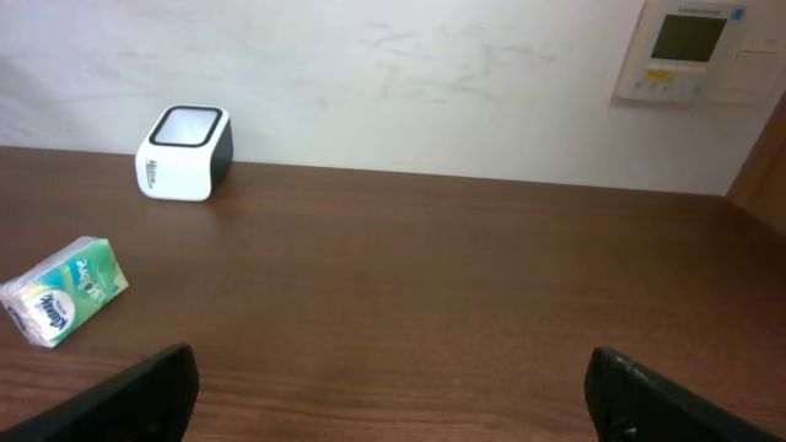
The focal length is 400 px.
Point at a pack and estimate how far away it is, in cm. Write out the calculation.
Pixel: (65, 291)
Edges: (46, 259), (84, 322)
Size in the image = sqrt((84 - 46)**2 + (322 - 259)**2) = 74 px
True size ~ 5.6 cm
Distance from the camera = focal length * true size / size in the image = 400 * 5.6 / 74 = 30.3 cm
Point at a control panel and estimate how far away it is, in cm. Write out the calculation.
Pixel: (694, 50)
Edges: (630, 47), (735, 54)
Size in the image = sqrt((735 - 630)**2 + (54 - 47)**2) = 105 px
True size ~ 14.4 cm
Distance from the camera = focal length * true size / size in the image = 400 * 14.4 / 105 = 54.9 cm
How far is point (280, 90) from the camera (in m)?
0.568
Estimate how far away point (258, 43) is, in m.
0.537
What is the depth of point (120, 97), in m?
0.573
